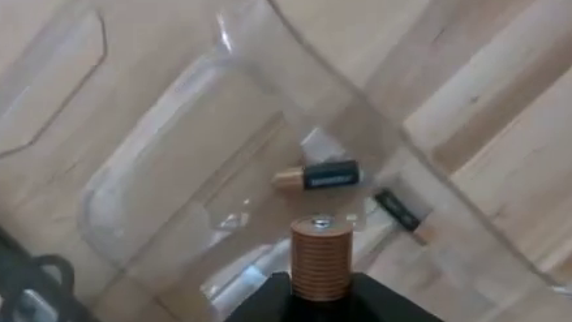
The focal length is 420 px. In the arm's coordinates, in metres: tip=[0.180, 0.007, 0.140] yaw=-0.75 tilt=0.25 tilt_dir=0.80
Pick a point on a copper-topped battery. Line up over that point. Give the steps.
Copper-topped battery: at (321, 275)
Going straight down, the gripper lands at: (324, 293)
Error right in the image ≈ -0.003 m
Error up in the image ≈ 0.009 m
Image right, in the arm's axes = (cos(yaw), sin(yaw)) = (cos(-0.75), sin(-0.75)) = (0.732, -0.682)
Image up, in the arm's axes = (-sin(yaw), cos(yaw)) = (0.682, 0.732)
Move = error right × image right + error up × image up = -0.003 × (0.732, -0.682) + 0.009 × (0.682, 0.732) = (0.004, 0.009) m
Target = tip + move = (0.180, 0.007) + (0.004, 0.009) = (0.184, 0.016) m
Distance to move = √(0.004² + 0.009²) = 0.010 m
Lined up before the move (within 0.02 m)? 0.010 < 0.02, so yes
